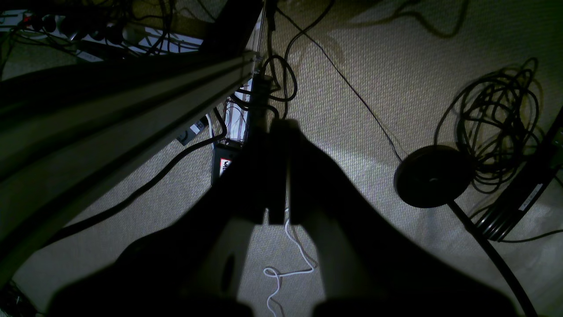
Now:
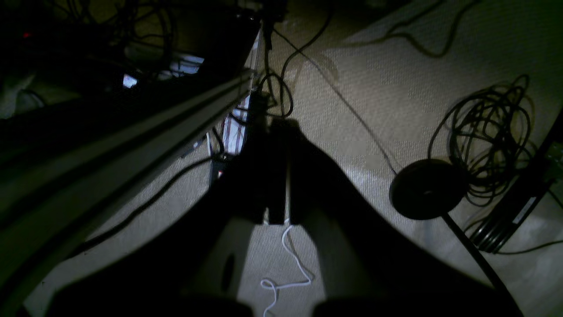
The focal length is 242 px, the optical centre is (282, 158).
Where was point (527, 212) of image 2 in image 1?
[533, 199]
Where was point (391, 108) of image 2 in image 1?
[398, 92]
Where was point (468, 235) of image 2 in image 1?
[474, 222]
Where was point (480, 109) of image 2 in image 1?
[490, 92]
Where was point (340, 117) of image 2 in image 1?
[345, 101]
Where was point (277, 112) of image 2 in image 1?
[280, 97]
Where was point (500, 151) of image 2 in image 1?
[509, 136]
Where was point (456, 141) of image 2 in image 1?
[464, 127]
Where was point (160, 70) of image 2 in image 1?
[159, 52]
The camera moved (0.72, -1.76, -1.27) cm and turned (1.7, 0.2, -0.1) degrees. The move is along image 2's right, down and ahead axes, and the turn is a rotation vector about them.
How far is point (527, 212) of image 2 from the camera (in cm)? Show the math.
Match in image 1: (533, 199)
Lens distortion: too large to triangulate
Estimated depth ≈ 74.4 cm
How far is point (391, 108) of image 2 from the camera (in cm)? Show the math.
Match in image 1: (398, 92)
Lens distortion: small
Without the rotation = (398, 92) rotated by (-1.7, -0.2, 0.1) degrees = (396, 100)
Disparity in y = 100 - 108 = -8 px, too small to triangulate
Estimated depth ≈ 63.1 cm
